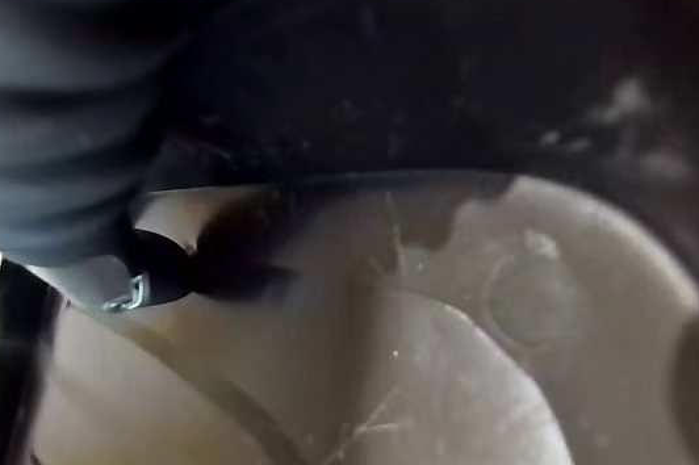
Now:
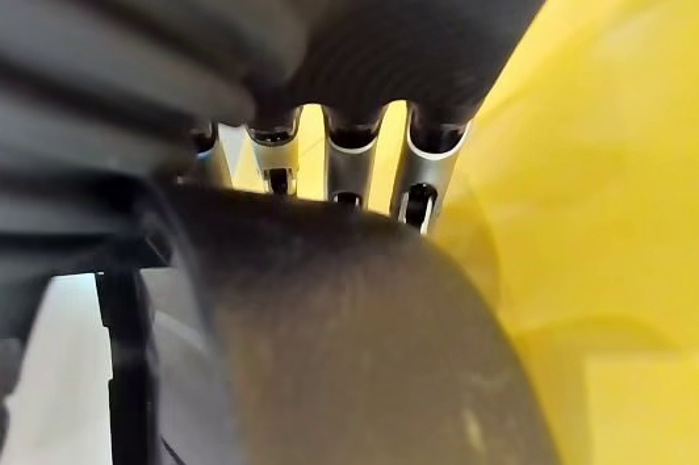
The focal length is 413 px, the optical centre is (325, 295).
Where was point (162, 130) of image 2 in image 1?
on the gripper
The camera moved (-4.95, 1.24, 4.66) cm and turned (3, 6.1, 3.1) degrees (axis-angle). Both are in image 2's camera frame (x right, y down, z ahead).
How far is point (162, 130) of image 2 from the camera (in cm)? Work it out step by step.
Same point in image 1: it moves with the camera, so can't triangulate
Depth by eye: about 6.8 cm
